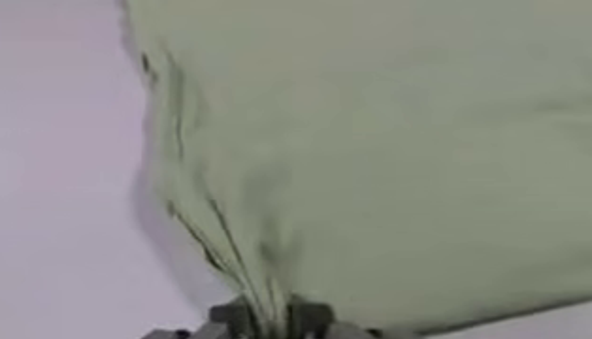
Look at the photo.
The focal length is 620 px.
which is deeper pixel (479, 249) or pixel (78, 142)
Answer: pixel (78, 142)
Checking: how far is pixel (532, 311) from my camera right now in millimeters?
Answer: approximately 258 millimetres
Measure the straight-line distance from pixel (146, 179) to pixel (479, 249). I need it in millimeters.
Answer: approximately 167 millimetres
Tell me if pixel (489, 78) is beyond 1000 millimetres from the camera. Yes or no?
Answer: no
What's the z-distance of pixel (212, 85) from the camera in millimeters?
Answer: approximately 398 millimetres
